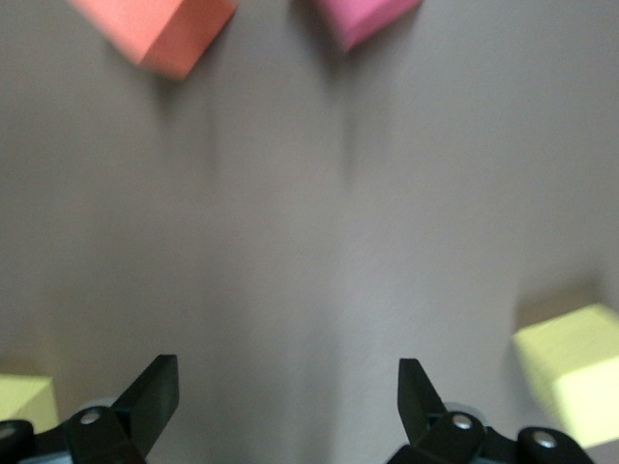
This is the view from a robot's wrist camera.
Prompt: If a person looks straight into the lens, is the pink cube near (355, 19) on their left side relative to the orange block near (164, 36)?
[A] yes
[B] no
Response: A

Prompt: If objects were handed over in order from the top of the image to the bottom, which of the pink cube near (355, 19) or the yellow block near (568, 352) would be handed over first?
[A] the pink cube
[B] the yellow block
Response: A

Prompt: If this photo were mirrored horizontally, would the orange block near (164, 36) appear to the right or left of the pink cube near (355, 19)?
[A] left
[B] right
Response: B

